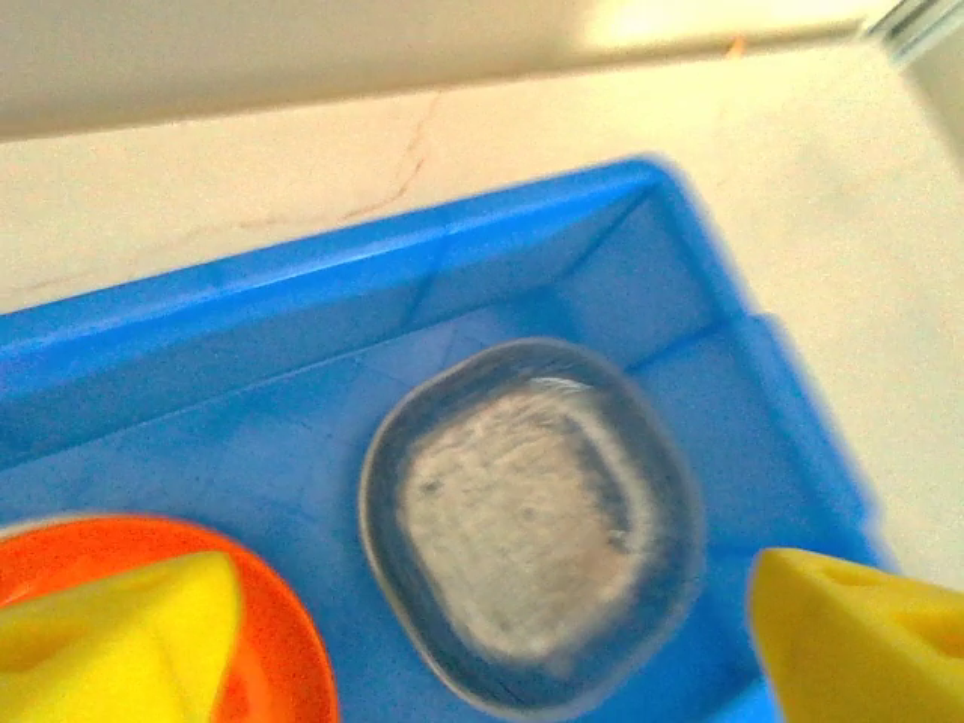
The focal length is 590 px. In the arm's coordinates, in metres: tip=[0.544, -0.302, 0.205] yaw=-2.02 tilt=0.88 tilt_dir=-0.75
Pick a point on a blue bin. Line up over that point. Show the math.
Blue bin: pixel (219, 392)
Where the gripper would land: (355, 590)
Gap right in the picture ≈ -0.062 m
Gap up in the picture ≈ 0.075 m
Picture right, in the arm's axes = (cos(yaw), sin(yaw)) = (cos(-2.02), sin(-2.02)) = (-0.434, -0.901)
Picture up, in the arm's axes = (-sin(yaw), cos(yaw)) = (0.901, -0.434)
Move = gap right * picture right + gap up * picture up = -0.062 * (-0.434, -0.901) + 0.075 * (0.901, -0.434) = (0.094, 0.023) m
Goal = tip + move = (0.544, -0.302) + (0.094, 0.023) = (0.638, -0.279) m
Length of the move = sqrt(0.094^2 + 0.023^2) = 0.097 m
Already lined up (within 0.02 m)? 0.097 >= 0.02, so no
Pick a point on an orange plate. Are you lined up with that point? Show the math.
Orange plate: pixel (279, 677)
Where the gripper would land: (355, 590)
Gap right in the picture ≈ -0.027 m
Gap up in the picture ≈ -0.030 m
Picture right, in the arm's axes = (cos(yaw), sin(yaw)) = (cos(-2.02), sin(-2.02)) = (-0.434, -0.901)
Picture up, in the arm's axes = (-sin(yaw), cos(yaw)) = (0.901, -0.434)
Move = gap right * picture right + gap up * picture up = -0.027 * (-0.434, -0.901) + (-0.030) * (0.901, -0.434) = (-0.015, 0.037) m
Goal = tip + move = (0.544, -0.302) + (-0.015, 0.037) = (0.529, -0.265) m
Length of the move = sqrt((-0.015)^2 + 0.037^2) = 0.040 m
Lined up (within 0.02 m)? 0.040 >= 0.02, so no
